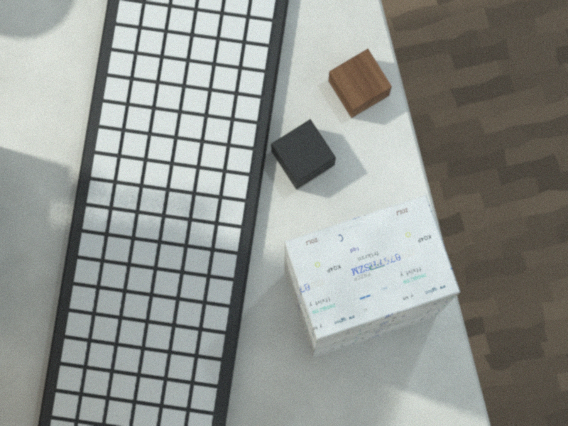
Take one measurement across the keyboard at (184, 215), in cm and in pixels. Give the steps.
Physical span ≈ 13.0 cm
Edges: (75, 199), (254, 226)
Apparent span = √((254 - 75)² + (226 - 199)²) = 181 px
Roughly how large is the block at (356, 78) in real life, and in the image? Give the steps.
Physical span ≈ 3.8 cm
Edges: (346, 61), (373, 105)
Apparent span = √((373 - 346)² + (105 - 61)²) = 52 px
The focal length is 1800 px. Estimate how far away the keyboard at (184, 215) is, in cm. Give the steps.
Depth = focal length · physical span / apparent span = 1800 · 13.0 / 181 = 129.3 cm
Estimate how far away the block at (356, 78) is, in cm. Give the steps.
Depth = focal length · physical span / apparent span = 1800 · 3.8 / 52 = 131.5 cm
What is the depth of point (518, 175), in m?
2.04
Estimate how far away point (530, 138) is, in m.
2.05
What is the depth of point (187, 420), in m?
1.26
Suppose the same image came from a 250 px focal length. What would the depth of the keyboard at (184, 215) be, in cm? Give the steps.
Depth = focal length · physical span / apparent span = 250 · 13.0 / 181 = 18.0 cm
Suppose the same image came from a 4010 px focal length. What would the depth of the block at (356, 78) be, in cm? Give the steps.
Depth = focal length · physical span / apparent span = 4010 · 3.8 / 52 = 293.0 cm
